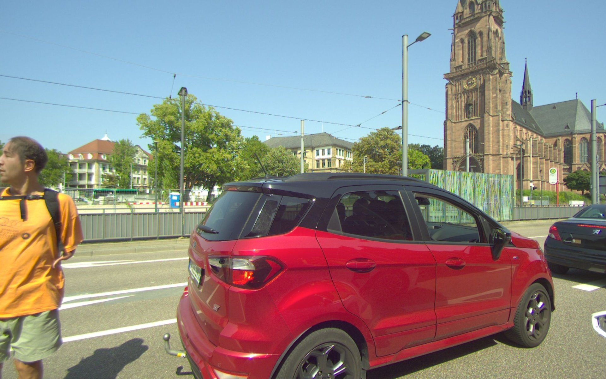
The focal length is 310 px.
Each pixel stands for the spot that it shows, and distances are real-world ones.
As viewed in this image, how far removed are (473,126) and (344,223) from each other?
86.6 meters

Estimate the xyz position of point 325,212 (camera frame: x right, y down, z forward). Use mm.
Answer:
(140, 132, 2122)

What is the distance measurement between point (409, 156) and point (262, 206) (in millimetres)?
76647

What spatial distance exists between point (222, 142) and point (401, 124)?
56814mm

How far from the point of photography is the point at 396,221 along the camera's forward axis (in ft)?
8.67

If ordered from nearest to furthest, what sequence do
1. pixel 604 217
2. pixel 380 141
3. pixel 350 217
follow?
1. pixel 350 217
2. pixel 604 217
3. pixel 380 141

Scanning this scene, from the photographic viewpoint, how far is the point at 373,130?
7862 cm

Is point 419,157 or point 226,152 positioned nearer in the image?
point 226,152

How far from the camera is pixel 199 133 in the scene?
197 feet

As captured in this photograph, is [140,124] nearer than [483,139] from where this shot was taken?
Yes

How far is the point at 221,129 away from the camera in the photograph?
2463 inches

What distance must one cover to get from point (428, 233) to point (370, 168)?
75.5m

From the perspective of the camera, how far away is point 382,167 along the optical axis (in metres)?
75.7

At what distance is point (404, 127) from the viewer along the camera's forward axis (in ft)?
48.2

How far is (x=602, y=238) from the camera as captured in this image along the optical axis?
537 cm

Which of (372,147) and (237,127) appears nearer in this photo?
(237,127)

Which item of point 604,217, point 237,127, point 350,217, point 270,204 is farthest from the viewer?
point 237,127

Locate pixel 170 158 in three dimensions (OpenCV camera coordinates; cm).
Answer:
(-2453, -593, 5665)

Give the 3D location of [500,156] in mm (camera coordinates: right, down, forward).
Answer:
(49470, -8676, 78789)

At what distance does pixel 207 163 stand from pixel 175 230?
5052 centimetres

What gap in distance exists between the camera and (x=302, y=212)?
2.08 meters

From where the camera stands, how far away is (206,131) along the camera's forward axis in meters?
60.4

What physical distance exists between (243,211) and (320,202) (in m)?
0.53
